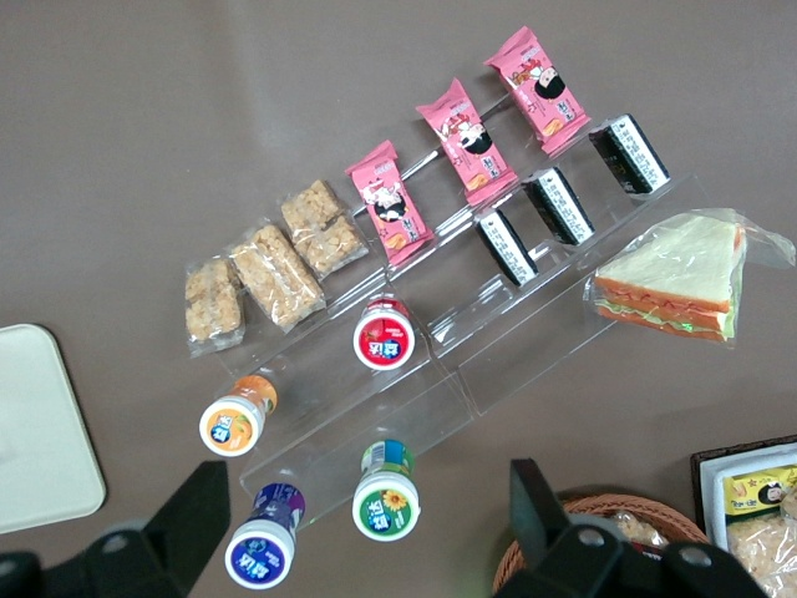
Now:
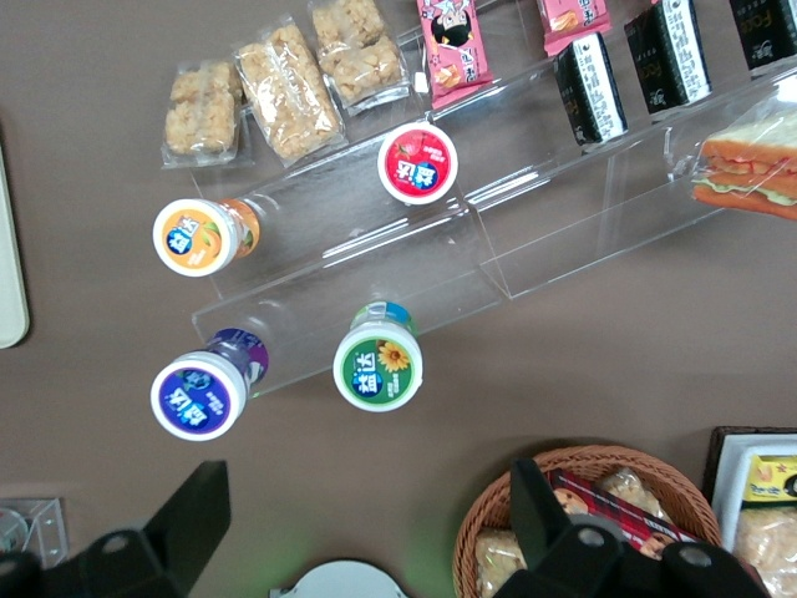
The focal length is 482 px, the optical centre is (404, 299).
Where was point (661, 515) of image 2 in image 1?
[660, 540]
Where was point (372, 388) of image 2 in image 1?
[384, 524]
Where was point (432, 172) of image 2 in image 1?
[396, 345]
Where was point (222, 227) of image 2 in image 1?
[249, 416]
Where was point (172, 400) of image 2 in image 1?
[241, 563]
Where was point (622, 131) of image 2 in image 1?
[534, 274]
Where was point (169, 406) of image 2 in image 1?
[240, 568]
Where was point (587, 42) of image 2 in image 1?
[491, 219]
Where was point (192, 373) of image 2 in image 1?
[252, 541]
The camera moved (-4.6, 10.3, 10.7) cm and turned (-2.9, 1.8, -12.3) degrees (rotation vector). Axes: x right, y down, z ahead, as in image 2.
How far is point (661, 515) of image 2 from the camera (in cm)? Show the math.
Same point in image 1: (660, 540)
Lens distortion: small
With the camera's turn undone = (660, 540) rotated by (2.9, -1.8, 12.3) degrees = (583, 552)
Parallax in x = 583 - 661 = -78 px
Pixels from centre = 583 - 404 = 179 px
Depth = (focal length × move right - pixels from centre × move ahead) / parallax = (482 × (-4.6) - 179 × 10.7) / (-78) = (-2217.2 - 1915.3) / (-78) = -4132.5 / (-78) = 53.0 cm
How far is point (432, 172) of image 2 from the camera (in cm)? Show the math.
Same point in image 1: (396, 345)
Lens distortion: small
With the camera's turn undone = (396, 345) rotated by (2.9, -1.8, 12.3) degrees = (374, 316)
Parallax in y = 316 - 172 = 144 px
Pixels from centre = 316 - 299 = 17 px
Depth = (focal length × move down - pixels from centre × move ahead) / parallax = (482 × 10.3 - 17 × 10.7) / 144 = (4964.6 - 181.9) / 144 = 4782.7 / 144 = 33.2 cm
